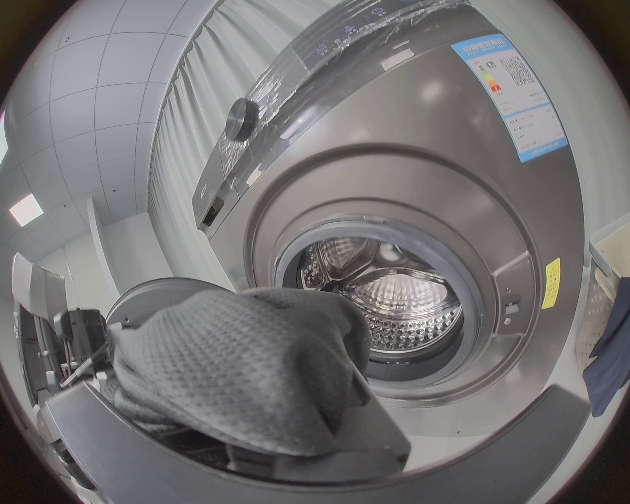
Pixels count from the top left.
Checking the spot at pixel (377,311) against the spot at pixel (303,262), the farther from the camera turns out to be the spot at pixel (377,311).
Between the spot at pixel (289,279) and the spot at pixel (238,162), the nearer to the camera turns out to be the spot at pixel (238,162).
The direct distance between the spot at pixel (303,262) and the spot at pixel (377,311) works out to 33.7 cm.
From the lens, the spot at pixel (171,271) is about 296.7 cm away.
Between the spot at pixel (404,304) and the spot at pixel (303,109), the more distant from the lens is the spot at pixel (404,304).
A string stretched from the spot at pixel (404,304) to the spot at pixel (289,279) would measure 37.8 cm.
